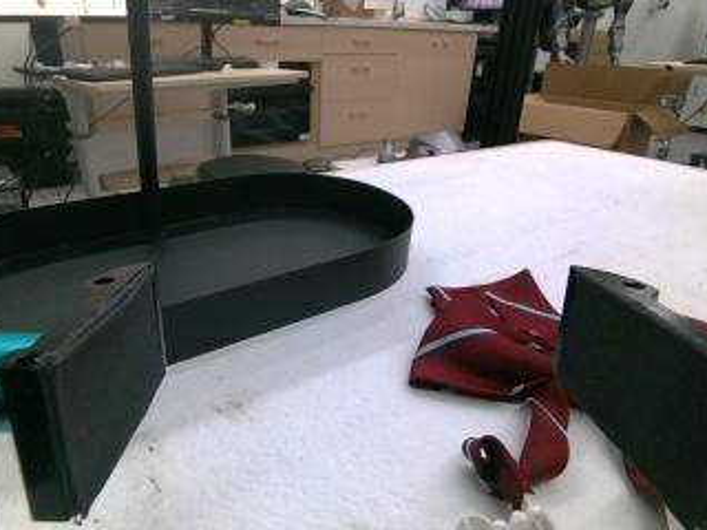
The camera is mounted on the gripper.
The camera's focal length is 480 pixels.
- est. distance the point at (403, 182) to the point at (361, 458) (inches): 13.8
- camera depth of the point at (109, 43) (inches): 83.5
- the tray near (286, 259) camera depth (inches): 12.1
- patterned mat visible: nope
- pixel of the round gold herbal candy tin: round gold herbal candy tin not visible
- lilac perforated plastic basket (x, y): not visible
